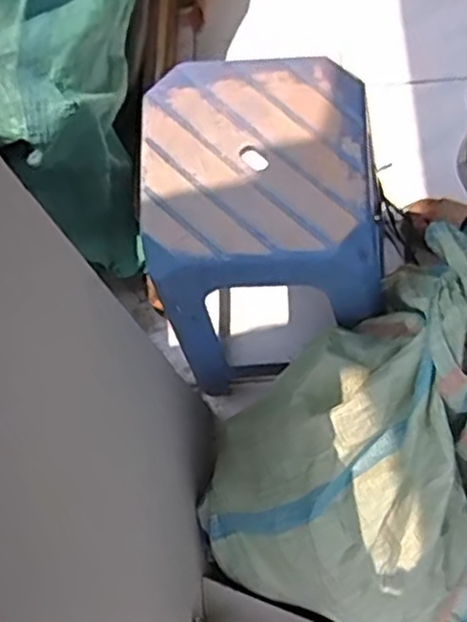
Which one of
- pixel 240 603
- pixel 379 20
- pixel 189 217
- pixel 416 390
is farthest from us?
pixel 379 20

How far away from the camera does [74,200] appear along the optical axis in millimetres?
1243

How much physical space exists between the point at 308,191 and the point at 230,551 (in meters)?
0.548

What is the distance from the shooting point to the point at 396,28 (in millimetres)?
1474

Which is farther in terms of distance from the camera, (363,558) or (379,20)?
(379,20)

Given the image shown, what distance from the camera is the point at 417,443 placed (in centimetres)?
78.9

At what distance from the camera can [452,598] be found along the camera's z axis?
86.6 centimetres

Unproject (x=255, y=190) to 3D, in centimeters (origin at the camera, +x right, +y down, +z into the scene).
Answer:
(3.3, -14.1, 86.5)

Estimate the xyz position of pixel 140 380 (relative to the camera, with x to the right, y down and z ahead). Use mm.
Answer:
(-123, 101, 956)

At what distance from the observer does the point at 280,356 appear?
1236mm

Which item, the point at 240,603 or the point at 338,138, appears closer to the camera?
the point at 338,138

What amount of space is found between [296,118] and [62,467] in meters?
0.537

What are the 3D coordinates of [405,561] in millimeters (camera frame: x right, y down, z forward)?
(224, 326, 814)

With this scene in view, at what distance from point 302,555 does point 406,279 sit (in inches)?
16.09

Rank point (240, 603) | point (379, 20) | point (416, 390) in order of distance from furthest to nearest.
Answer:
point (379, 20) > point (240, 603) > point (416, 390)

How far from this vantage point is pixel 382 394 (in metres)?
0.780

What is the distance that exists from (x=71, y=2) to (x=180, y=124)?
362 millimetres

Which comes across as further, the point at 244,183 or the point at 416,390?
the point at 244,183

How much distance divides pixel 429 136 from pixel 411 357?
773 mm

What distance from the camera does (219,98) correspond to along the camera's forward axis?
917 mm

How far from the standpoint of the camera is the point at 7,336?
2.706 ft

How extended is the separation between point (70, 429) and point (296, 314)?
0.504 meters

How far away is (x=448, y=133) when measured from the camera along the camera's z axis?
1410 millimetres
